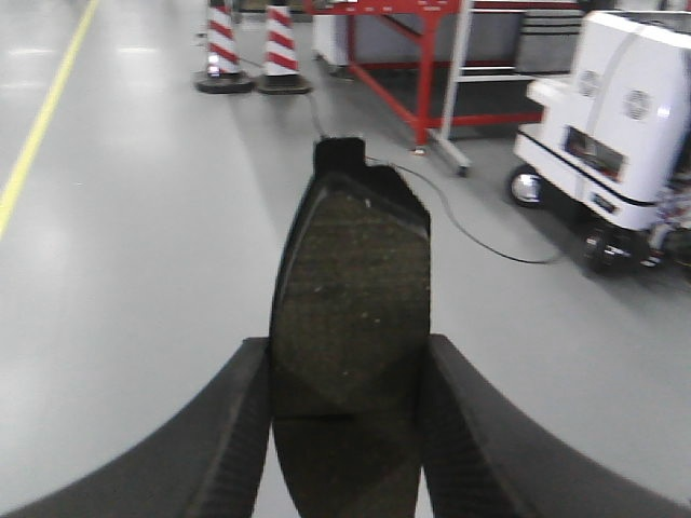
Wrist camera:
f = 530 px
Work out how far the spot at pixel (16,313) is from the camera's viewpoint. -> 1.60 metres
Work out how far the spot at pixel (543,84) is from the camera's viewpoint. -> 2.12 metres
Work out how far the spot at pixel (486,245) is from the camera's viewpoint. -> 2.08 metres
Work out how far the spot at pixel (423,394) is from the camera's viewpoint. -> 0.12 metres
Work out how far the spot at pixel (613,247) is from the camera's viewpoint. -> 1.91 metres
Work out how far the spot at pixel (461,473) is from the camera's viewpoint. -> 0.09 metres
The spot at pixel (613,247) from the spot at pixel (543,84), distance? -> 0.70 metres
